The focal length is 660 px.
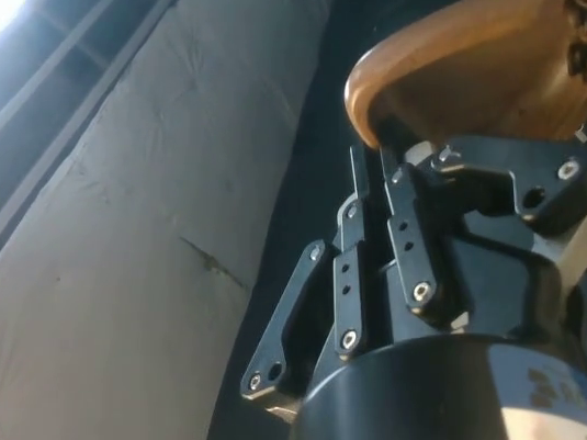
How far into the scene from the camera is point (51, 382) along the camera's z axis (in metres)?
1.738

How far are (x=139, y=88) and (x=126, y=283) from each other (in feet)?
2.436

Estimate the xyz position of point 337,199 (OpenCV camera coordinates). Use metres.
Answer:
(0.160, -0.076, 2.431)

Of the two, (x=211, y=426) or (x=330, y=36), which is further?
(x=330, y=36)

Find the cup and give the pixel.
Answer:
(494, 61)

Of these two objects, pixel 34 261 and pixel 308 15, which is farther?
pixel 308 15

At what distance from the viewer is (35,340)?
1.752 m

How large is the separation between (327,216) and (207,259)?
1.493 feet

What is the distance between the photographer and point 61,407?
1733 mm

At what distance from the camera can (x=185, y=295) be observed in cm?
219.1

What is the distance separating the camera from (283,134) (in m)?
2.939

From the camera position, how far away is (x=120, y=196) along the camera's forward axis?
7.005 ft

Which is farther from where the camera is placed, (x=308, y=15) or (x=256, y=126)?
(x=308, y=15)

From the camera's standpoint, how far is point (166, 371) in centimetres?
202.3

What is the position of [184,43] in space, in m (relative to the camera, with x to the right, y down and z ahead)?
(-0.423, -0.689, 2.654)

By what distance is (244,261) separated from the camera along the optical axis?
8.052 ft

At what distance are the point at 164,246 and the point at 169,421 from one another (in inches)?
22.14

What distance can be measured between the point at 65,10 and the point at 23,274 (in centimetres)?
101.2
